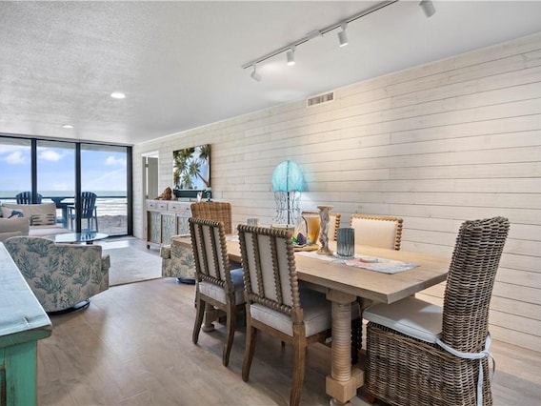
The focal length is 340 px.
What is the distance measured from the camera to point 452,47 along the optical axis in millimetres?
2785

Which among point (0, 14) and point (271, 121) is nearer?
point (0, 14)

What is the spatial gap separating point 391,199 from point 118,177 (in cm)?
712

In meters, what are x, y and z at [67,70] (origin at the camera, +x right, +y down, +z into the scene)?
(-1.91, -1.25, 3.13)

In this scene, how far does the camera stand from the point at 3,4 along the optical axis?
2.01 meters

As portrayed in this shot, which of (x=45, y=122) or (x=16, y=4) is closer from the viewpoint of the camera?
(x=16, y=4)

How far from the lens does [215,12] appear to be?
7.11 feet

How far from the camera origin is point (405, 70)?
3.26 meters

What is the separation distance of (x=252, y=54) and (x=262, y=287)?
193cm

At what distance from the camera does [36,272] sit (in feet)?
9.70

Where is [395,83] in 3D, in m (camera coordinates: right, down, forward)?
(1.21, -1.16, 3.35)

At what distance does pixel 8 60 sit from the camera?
9.43ft

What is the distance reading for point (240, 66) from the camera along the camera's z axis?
3116 millimetres

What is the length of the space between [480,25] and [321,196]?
7.13 ft

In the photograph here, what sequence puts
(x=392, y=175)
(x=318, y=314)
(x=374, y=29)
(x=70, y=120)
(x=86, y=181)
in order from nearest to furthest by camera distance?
(x=318, y=314)
(x=374, y=29)
(x=392, y=175)
(x=70, y=120)
(x=86, y=181)

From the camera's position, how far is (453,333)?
1.64 metres

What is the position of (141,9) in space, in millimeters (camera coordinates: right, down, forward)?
(-806, -1208, 2094)

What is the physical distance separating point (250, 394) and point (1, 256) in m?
1.51

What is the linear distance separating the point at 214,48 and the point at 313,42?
2.56ft

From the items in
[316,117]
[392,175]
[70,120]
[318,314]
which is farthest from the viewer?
[70,120]

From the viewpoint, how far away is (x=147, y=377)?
216cm

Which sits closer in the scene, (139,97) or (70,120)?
(139,97)

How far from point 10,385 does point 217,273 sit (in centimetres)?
176
